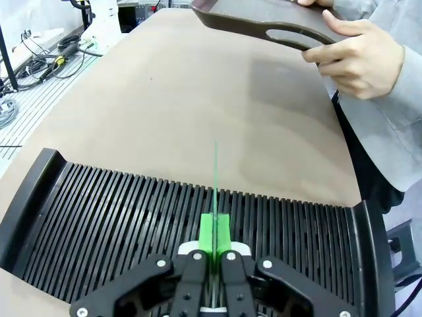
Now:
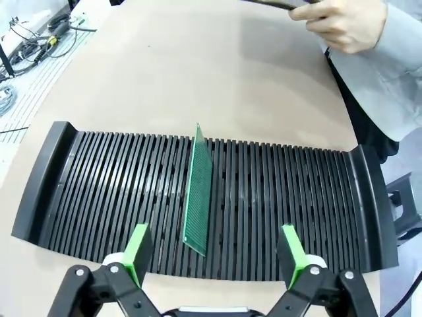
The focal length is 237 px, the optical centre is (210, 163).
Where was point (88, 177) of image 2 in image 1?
[70, 213]
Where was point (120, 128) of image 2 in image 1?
[110, 164]
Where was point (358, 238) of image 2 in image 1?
[354, 301]
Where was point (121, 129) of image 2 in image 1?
[110, 166]
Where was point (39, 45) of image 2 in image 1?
[47, 63]
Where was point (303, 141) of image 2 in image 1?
[304, 194]
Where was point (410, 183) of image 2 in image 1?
[410, 229]
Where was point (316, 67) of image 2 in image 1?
[322, 112]
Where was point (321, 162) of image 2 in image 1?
[321, 218]
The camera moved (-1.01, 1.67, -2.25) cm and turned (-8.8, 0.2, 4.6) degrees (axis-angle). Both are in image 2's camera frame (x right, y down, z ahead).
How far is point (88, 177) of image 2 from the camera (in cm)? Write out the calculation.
In image 1: (70, 213)
Lens distortion: too large to triangulate
Depth ≈ 28.6 cm
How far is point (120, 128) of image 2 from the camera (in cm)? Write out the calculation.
In image 1: (110, 164)
Lens distortion: too large to triangulate
Depth ≈ 35.4 cm
